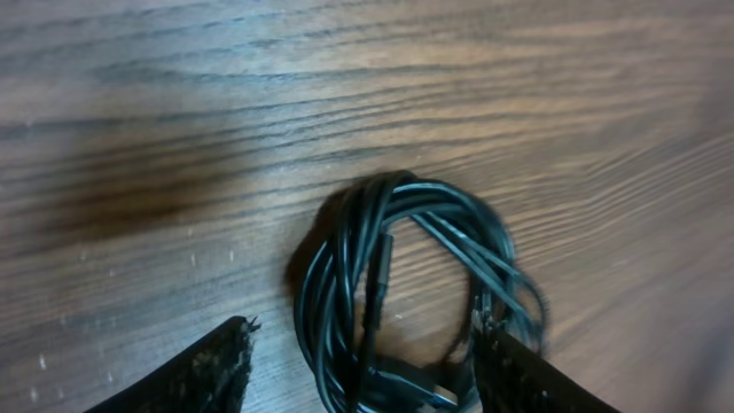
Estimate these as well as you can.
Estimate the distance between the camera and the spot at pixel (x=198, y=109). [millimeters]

Estimated at 124 mm.

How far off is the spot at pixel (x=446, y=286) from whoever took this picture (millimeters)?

Around 179 mm.

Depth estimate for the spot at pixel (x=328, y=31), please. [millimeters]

Close to 137 mm.

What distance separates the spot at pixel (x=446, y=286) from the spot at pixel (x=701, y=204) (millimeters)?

Roughly 215 mm in a straight line.

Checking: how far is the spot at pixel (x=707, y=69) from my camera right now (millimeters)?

235 mm or so.

